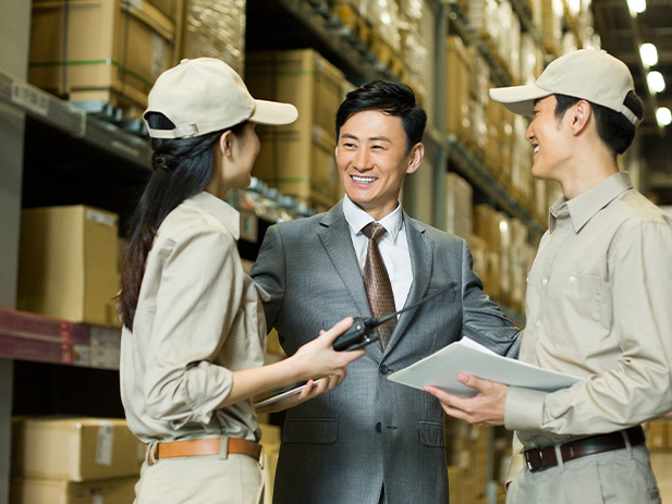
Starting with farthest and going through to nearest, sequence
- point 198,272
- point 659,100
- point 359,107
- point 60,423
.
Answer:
point 659,100 > point 60,423 > point 359,107 > point 198,272

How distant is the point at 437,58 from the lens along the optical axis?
27.1ft

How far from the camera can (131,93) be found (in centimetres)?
406

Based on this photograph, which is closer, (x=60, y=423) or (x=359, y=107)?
(x=359, y=107)

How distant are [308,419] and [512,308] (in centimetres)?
775

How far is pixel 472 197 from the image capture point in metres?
10.2

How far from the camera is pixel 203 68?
7.01 feet

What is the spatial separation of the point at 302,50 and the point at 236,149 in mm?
3836

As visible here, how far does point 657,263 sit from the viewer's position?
2.15m

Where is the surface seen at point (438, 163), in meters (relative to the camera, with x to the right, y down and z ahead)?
(0.82, -0.70, 8.10)

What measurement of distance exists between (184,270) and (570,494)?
0.98 meters

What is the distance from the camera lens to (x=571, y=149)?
2430 mm

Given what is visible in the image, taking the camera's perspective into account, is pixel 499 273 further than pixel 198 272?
Yes

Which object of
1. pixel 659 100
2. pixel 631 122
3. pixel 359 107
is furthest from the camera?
pixel 659 100

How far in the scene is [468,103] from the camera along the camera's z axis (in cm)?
860

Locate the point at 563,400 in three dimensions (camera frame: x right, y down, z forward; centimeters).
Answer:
(48, 32, 216)

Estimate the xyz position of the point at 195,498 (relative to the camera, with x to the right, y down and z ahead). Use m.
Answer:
(-0.27, 0.48, 1.97)

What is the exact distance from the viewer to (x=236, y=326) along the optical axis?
82.5 inches

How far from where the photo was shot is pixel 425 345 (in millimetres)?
2831

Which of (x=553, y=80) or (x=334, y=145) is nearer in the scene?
(x=553, y=80)

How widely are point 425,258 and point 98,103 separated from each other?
163cm

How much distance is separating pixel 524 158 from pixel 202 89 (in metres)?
9.36

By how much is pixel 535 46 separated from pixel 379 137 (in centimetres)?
903
